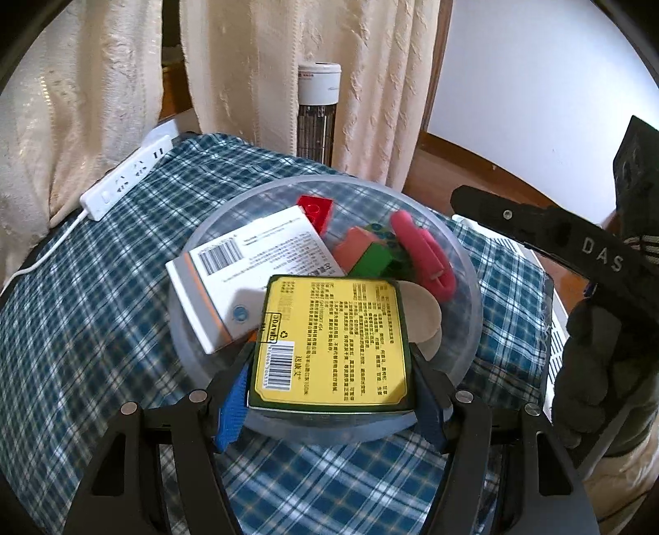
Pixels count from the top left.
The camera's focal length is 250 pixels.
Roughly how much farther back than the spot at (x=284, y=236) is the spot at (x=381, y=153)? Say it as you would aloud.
Ninety-five centimetres

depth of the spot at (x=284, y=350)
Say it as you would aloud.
Ten centimetres

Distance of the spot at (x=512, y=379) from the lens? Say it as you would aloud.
Fifteen centimetres

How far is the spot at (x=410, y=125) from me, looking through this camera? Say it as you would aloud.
One hundred ten centimetres

